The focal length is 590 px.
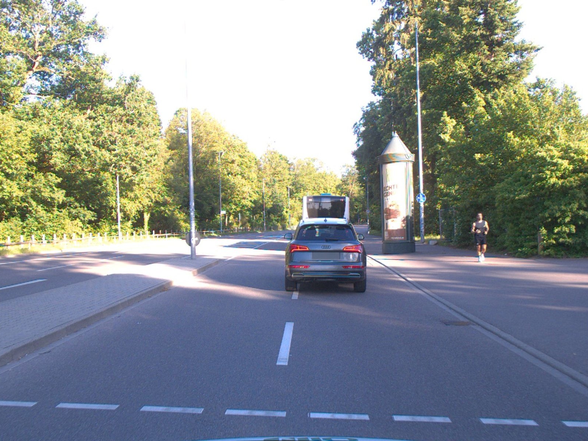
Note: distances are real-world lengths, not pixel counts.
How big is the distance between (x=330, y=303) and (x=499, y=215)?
15503 mm

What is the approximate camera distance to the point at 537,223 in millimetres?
21547

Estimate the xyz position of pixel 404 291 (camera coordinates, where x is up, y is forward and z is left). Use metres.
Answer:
(-1.60, 14.10, -2.61)

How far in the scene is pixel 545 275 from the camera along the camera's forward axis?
1588cm

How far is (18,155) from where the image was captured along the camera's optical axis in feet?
141

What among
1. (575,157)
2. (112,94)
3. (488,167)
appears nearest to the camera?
(575,157)

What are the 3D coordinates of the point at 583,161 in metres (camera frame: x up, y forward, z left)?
(1.99, 21.32, -10.28)

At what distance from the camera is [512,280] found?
1517 centimetres

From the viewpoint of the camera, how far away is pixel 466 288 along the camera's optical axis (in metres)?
14.3

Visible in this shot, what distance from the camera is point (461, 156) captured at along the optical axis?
1115 inches

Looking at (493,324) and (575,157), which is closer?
(493,324)

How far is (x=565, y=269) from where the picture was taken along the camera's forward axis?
17024mm

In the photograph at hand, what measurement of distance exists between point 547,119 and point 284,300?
1662 centimetres

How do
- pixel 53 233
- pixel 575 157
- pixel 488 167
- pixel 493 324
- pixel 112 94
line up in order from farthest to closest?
pixel 112 94, pixel 53 233, pixel 488 167, pixel 575 157, pixel 493 324

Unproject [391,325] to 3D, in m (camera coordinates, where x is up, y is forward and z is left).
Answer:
(-1.60, 9.49, -1.56)

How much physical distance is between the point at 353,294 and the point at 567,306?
4494 millimetres

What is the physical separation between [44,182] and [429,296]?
39.5 meters

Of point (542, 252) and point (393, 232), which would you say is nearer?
point (542, 252)

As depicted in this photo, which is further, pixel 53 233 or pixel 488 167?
pixel 53 233

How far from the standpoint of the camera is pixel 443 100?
4181cm

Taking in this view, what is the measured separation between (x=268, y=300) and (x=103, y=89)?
47.1 m

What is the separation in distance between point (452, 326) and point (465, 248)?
70.7ft

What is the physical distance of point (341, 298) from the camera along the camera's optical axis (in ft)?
42.4
